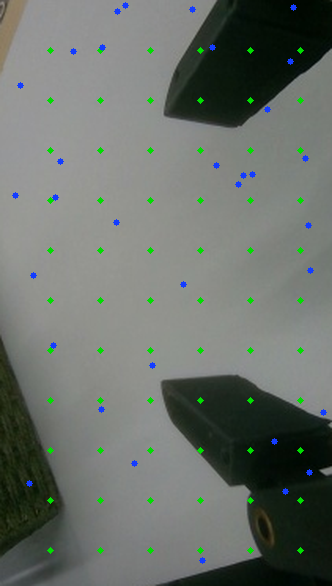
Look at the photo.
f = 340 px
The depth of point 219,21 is 6.8 centimeters.
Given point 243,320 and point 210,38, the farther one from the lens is point 243,320.
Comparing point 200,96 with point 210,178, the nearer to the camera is point 200,96.
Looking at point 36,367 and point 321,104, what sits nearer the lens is point 321,104.
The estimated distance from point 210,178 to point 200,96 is 12.3 centimeters.
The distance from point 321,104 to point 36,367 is 31.8 centimeters.
